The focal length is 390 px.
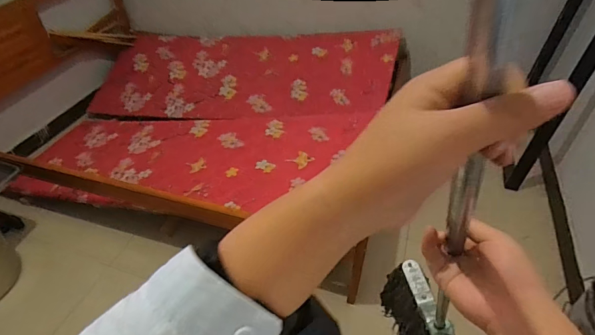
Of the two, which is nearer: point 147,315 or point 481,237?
point 147,315

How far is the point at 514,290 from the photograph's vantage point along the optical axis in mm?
335

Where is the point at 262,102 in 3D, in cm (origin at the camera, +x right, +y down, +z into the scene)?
(-17.8, -31.2, 185.0)

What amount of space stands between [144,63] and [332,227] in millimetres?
2405

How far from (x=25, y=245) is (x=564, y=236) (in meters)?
2.093

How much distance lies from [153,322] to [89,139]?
2060 mm

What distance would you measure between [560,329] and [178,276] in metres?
0.292

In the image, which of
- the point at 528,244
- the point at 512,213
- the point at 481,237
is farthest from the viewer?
the point at 512,213

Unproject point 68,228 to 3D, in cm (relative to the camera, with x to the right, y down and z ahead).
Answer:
(-94.6, 24.9, 148.4)

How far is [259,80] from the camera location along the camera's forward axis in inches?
82.15

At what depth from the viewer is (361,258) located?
1.365 meters

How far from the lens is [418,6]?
2201 mm

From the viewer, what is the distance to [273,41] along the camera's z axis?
216.6 cm

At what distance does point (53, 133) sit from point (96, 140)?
1.266ft

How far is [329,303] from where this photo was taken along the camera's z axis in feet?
4.460

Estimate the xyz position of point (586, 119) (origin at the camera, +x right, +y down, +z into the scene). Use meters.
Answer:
(1.137, -0.191, 1.705)

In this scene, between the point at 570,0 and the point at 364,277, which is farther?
the point at 570,0

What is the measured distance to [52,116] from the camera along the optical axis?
2.075 meters

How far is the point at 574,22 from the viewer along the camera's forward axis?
6.001ft

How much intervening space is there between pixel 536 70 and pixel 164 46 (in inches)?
77.92

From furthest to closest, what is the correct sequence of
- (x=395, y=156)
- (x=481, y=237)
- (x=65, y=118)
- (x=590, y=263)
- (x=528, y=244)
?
(x=65, y=118) → (x=528, y=244) → (x=590, y=263) → (x=481, y=237) → (x=395, y=156)

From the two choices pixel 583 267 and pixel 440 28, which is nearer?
pixel 583 267

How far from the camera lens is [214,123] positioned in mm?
1913
